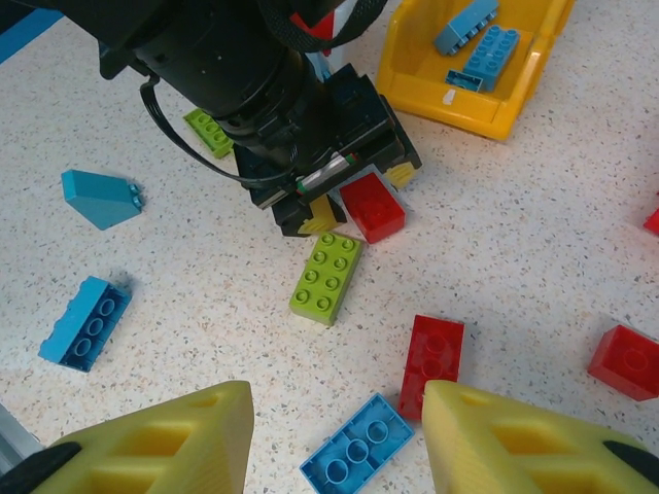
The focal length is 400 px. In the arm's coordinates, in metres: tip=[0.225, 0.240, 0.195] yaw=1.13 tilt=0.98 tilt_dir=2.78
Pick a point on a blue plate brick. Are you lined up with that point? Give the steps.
Blue plate brick: at (355, 453)
Where the gripper would land if it went straight down: (367, 447)
Gap right in the picture ≈ -0.007 m
Gap up in the picture ≈ -0.003 m
Picture right, in the arm's axes = (cos(yaw), sin(yaw)) = (cos(1.13), sin(1.13)) = (0.427, 0.904)
Picture up, in the arm's axes = (-sin(yaw), cos(yaw)) = (-0.904, 0.427)
Move = gap right × picture right + gap up × picture up = -0.007 × (0.427, 0.904) + (-0.003) × (-0.904, 0.427) = (0.000, -0.008) m
Target = tip + move = (0.225, 0.240) + (0.000, -0.008) = (0.225, 0.232) m
Length of the move = √(0.000² + (-0.008)²) = 0.008 m
Lined up (within 0.02 m)? 0.008 < 0.02, so yes
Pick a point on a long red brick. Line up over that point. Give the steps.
Long red brick: at (432, 360)
Where the gripper would land if it went straight down: (367, 447)
Gap right in the picture ≈ 0.043 m
Gap up in the picture ≈ 0.049 m
Picture right, in the arm's axes = (cos(yaw), sin(yaw)) = (cos(1.13), sin(1.13)) = (0.427, 0.904)
Picture up, in the arm's axes = (-sin(yaw), cos(yaw)) = (-0.904, 0.427)
Move = gap right × picture right + gap up × picture up = 0.043 × (0.427, 0.904) + 0.049 × (-0.904, 0.427) = (-0.026, 0.060) m
Target = tip + move = (0.225, 0.240) + (-0.026, 0.060) = (0.199, 0.300) m
Length of the move = √((-0.026)² + 0.060²) = 0.065 m
Already lined up (within 0.02 m)? 0.065 ≥ 0.02, so no
